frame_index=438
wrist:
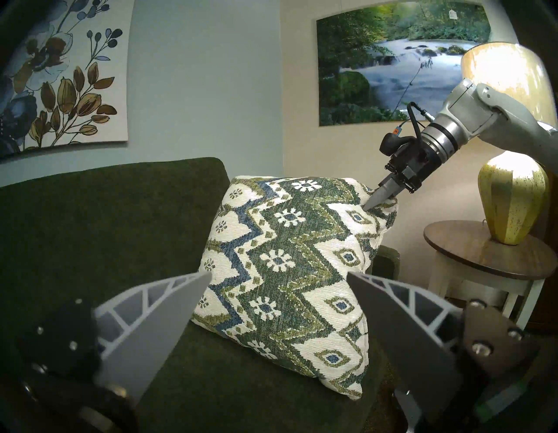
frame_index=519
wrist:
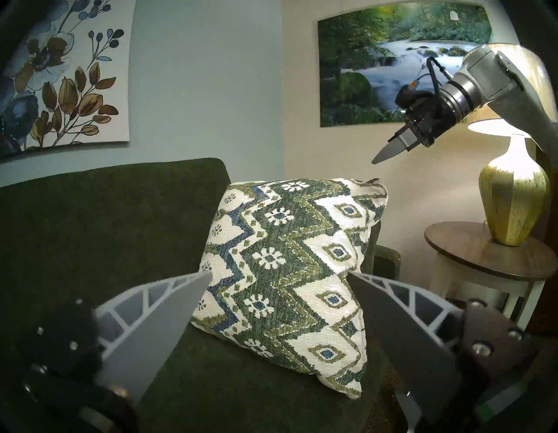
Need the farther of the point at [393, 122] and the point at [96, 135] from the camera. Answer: The point at [393, 122].
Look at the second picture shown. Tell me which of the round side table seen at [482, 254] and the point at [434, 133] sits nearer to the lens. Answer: The point at [434, 133].
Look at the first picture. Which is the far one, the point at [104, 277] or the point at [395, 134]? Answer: The point at [104, 277].
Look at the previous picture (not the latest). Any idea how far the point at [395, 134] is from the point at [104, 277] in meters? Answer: 0.747 m.
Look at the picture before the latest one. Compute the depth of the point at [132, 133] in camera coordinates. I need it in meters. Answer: 0.853 m.
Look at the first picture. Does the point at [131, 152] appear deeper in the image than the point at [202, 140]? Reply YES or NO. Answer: NO.
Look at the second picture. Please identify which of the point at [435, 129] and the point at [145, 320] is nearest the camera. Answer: The point at [145, 320].
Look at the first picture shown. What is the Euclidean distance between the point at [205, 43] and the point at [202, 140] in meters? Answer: 0.553 m.
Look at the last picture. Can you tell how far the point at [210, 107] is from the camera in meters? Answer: 1.144 m.
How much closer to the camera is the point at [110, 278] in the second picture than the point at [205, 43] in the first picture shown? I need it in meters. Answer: 0.545 m.
